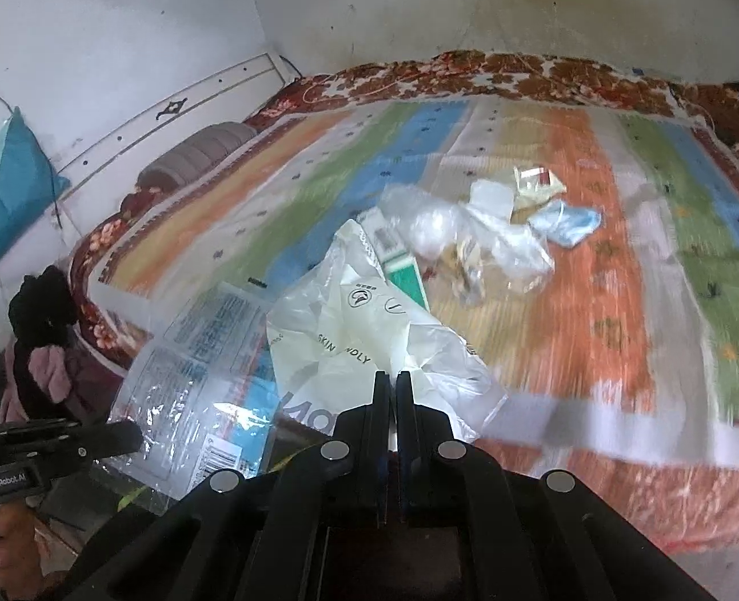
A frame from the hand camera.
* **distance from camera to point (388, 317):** 6 in
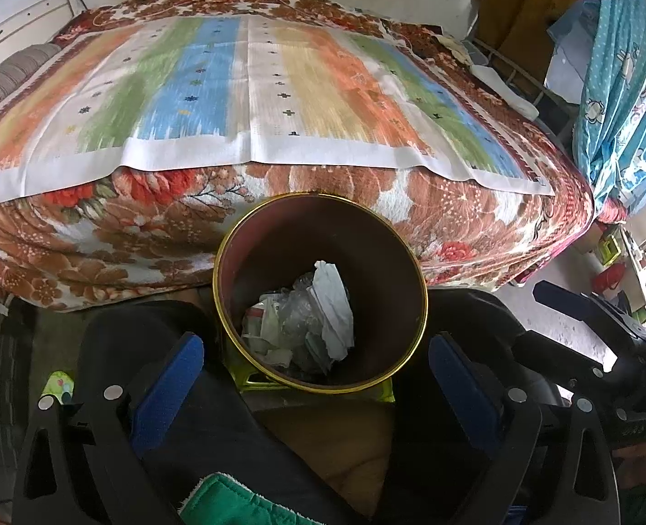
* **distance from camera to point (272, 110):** 14 in
